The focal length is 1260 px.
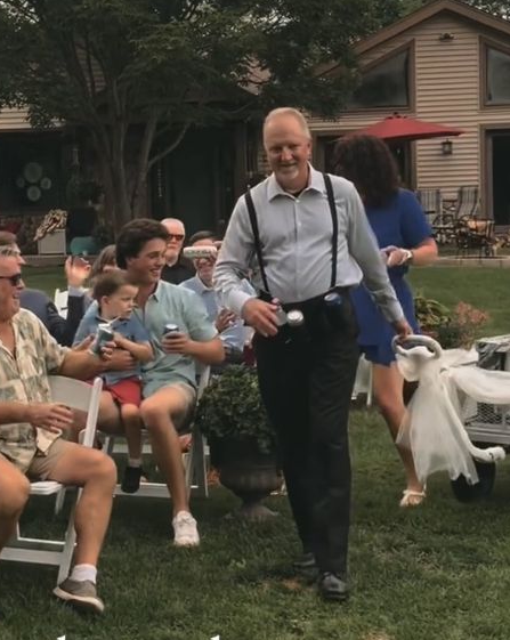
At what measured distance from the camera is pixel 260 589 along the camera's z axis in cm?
493

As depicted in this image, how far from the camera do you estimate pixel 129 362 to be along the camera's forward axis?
5.48 metres

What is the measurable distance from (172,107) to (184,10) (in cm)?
169

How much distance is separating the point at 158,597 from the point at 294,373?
3.30ft

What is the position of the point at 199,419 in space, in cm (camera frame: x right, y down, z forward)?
(-27, 47, 597)

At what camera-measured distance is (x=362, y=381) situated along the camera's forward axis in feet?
29.1

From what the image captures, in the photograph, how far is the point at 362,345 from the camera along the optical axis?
20.1 feet

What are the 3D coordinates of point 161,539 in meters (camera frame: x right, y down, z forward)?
(-0.42, 0.99, 5.70)

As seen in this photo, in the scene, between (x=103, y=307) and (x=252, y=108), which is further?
(x=252, y=108)

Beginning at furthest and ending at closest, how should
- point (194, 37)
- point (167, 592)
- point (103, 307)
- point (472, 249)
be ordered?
point (472, 249) > point (194, 37) > point (103, 307) > point (167, 592)

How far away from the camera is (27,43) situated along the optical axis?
20.1 m

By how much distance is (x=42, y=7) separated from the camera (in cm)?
2053

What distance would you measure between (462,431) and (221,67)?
15.0 m

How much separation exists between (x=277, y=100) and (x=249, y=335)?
15076 millimetres

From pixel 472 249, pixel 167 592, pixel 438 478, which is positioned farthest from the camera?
pixel 472 249

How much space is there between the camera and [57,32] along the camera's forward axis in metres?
20.6

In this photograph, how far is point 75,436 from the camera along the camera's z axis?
6013 mm

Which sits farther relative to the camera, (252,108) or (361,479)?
(252,108)

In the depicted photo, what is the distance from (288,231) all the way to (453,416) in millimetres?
1463

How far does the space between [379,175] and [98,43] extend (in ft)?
51.0

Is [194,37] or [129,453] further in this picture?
[194,37]

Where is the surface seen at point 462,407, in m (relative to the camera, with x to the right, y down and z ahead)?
(1.02, 0.43, 6.18)

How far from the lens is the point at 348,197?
16.3ft
